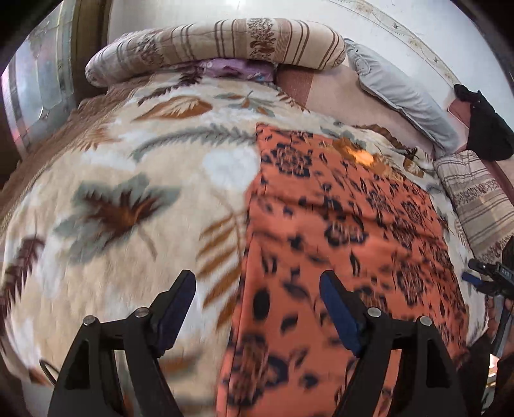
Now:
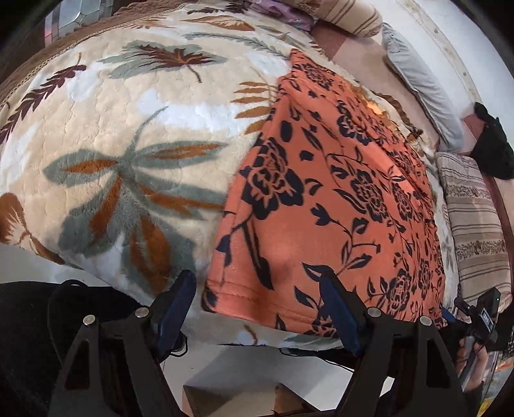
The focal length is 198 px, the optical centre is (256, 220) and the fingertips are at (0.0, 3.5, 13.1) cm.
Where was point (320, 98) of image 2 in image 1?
[298, 213]
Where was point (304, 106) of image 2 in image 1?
[281, 238]
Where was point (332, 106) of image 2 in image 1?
[317, 212]
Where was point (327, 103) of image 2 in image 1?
[309, 212]
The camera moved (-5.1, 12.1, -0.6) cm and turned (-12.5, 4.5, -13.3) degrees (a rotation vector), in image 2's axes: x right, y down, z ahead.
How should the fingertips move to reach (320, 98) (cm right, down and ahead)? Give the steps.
Same point in image 1: (298, 213)
Lens distortion: too large to triangulate
Depth by eye ~ 22.3 cm
Right of the camera ~ 8.7 cm
Down from the camera ~ -16.7 cm
Offset = (right, down, depth) - fingertips = (8.7, -16.7, 22.3) - (0.0, 3.5, 13.1) = (8.7, -20.2, 9.2) cm
Is that point where the fingertips would close? no
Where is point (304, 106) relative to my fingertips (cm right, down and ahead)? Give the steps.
Same point in image 1: (281, 238)
Lens distortion: too large to triangulate
Depth by eye ~ 21.8 cm
Right of the camera ~ 6.1 cm
Down from the camera ~ -14.6 cm
Offset = (right, down, depth) - fingertips = (6.1, -14.6, 21.8) - (0.0, 3.5, 13.1) = (6.1, -18.1, 8.7) cm
Is that point where the fingertips would close? no
